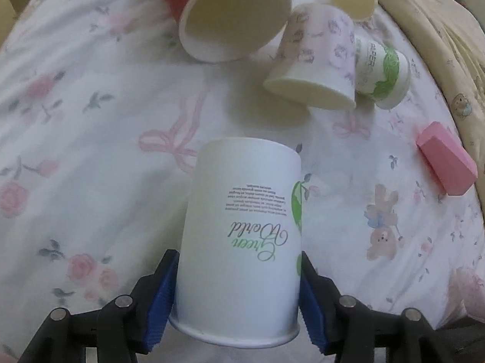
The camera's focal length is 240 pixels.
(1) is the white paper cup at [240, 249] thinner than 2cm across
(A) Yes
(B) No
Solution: B
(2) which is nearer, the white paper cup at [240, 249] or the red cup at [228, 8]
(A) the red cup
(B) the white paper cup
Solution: B
